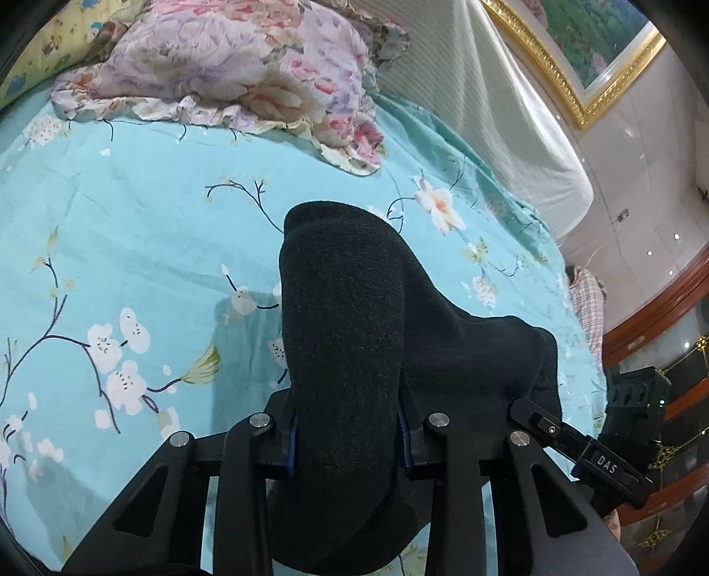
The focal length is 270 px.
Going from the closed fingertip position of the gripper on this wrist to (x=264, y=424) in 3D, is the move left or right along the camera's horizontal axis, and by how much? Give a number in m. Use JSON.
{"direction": "left", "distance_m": 0.026}

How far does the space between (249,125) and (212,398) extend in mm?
274

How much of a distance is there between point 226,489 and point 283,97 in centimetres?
35.2

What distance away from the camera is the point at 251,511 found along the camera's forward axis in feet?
0.147

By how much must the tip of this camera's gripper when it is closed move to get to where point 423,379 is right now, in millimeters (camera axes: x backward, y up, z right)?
(-4, -8, 39)

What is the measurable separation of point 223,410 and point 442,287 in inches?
10.14

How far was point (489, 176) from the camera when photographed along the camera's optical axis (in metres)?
0.520

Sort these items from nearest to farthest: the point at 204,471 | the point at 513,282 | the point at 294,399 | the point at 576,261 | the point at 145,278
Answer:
the point at 204,471 → the point at 294,399 → the point at 145,278 → the point at 513,282 → the point at 576,261

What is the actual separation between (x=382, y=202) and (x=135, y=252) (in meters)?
0.275

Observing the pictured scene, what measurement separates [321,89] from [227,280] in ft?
0.876

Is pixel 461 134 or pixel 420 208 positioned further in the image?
pixel 461 134

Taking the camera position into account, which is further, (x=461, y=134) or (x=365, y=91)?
(x=461, y=134)

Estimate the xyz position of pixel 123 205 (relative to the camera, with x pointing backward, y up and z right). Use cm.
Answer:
(-14.2, 6.8, -16.5)

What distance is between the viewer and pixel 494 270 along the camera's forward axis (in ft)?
1.309

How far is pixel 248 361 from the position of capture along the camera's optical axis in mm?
153

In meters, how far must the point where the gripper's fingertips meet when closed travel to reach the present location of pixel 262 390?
0.057

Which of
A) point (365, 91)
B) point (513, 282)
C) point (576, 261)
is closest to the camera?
point (365, 91)

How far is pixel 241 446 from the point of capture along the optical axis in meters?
0.065

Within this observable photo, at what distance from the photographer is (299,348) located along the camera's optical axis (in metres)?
0.097

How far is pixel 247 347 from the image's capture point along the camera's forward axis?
0.157 meters

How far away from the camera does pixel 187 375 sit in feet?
0.420

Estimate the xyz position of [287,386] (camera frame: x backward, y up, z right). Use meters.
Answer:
(-0.159, -0.054, -0.038)

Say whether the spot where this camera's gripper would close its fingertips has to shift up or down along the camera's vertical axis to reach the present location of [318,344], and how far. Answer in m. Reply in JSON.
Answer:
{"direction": "up", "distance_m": 0.019}

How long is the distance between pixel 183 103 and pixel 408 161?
347mm

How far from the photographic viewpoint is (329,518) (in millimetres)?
71

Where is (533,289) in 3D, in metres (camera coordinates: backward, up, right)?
(-0.458, 0.019, 0.370)

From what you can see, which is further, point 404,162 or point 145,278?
point 404,162
